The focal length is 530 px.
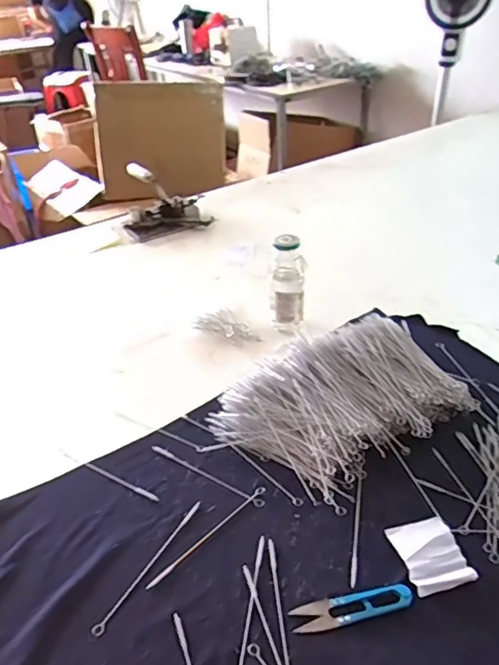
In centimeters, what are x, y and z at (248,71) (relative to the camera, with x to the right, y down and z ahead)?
(-0.5, -108.3, 221.1)

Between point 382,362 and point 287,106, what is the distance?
1.837m

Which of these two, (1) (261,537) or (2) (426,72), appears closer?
(1) (261,537)

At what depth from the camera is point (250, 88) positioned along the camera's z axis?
217.1cm

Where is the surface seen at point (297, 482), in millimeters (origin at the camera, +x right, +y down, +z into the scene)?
(57, 180, 638)

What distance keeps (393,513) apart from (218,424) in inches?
9.85

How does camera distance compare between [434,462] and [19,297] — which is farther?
[19,297]

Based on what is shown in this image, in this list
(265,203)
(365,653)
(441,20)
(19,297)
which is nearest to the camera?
(365,653)

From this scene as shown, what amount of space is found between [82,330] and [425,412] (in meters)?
0.589

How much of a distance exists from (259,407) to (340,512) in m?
0.172

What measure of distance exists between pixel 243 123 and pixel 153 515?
6.825ft

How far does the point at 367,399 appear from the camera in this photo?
0.693 m

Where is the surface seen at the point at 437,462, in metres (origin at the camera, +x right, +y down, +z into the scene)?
(0.230, 0.160, 0.653)

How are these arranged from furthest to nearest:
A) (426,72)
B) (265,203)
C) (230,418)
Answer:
(426,72)
(265,203)
(230,418)

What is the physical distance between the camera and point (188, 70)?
2546 mm

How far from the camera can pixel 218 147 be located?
2160 millimetres

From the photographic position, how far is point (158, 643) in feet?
1.643

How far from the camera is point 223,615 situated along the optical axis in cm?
52.1

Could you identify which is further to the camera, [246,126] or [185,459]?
[246,126]

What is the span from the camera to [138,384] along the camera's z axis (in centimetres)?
79.3

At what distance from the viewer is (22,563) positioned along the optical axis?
57.2 cm

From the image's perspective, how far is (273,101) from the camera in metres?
2.126

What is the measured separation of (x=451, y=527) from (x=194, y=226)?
2.788 feet
